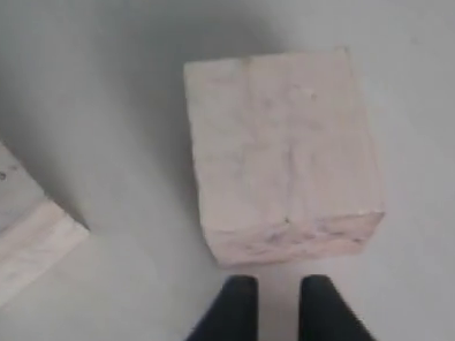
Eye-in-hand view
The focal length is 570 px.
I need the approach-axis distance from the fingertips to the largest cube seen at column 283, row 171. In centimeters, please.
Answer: Still 11.3 centimeters.
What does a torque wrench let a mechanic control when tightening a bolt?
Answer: It lets them control how much twisting force is applied to the bolt.
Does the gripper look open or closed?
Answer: Its two dark tips are close together with a narrow gap between them, so it looks slightly open.
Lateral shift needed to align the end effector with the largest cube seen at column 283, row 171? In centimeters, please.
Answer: 0.3 centimeters to the right, roughly.
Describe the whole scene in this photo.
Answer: A pale, pinkish block sits on a plain light grey surface, with part of a similar block cut off at the left edge. Two dark, blurry gripper tips reach in from the bottom of the view.
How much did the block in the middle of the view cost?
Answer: The photo can't show that.
